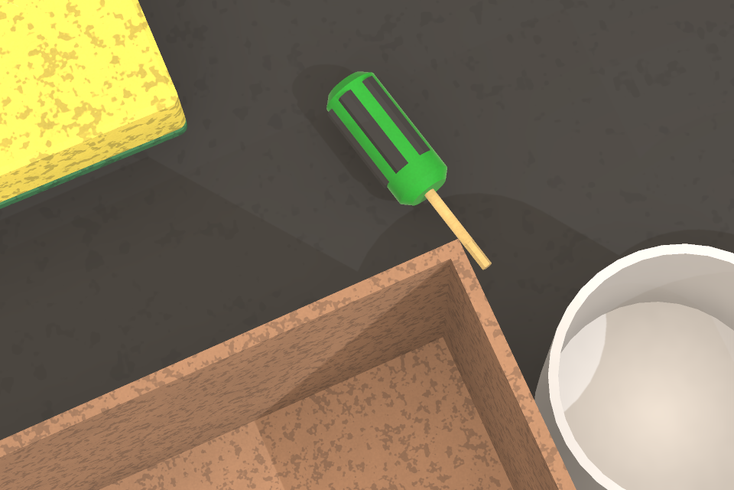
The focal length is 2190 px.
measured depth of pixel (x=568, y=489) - 23.6 inches
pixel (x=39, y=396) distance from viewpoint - 28.7 inches
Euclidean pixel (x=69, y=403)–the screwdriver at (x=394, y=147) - 5.4 inches
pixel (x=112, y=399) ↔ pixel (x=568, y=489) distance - 5.0 inches
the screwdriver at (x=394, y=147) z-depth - 28.5 inches
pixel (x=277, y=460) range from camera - 28.3 inches
